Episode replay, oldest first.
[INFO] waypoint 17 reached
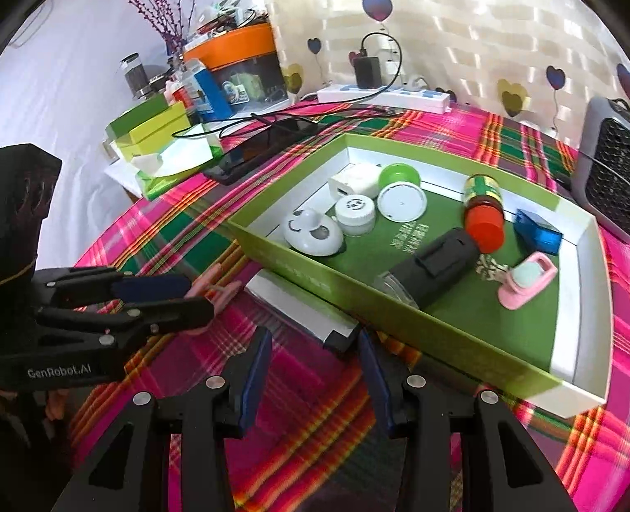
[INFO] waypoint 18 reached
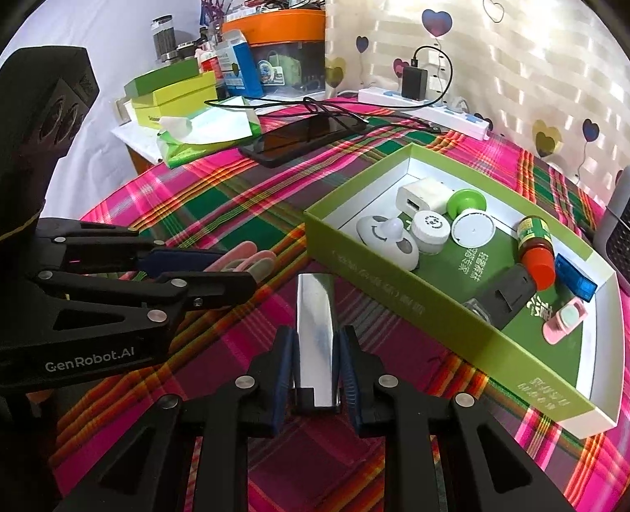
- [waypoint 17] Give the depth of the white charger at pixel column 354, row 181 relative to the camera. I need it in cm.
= 18.5
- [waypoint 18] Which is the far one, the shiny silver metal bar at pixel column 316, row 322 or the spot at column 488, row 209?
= spot at column 488, row 209
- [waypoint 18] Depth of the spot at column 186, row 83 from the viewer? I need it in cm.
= 38.2
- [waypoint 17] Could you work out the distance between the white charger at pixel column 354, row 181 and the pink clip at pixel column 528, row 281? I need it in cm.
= 13.9
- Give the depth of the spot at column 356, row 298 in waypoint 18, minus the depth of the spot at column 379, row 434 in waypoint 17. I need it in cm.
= 4.9
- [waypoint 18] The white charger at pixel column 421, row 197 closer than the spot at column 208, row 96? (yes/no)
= yes
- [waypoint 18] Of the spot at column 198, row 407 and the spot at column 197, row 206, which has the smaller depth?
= spot at column 198, row 407
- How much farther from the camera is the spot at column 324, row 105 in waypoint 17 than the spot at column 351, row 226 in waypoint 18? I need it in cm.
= 25.5
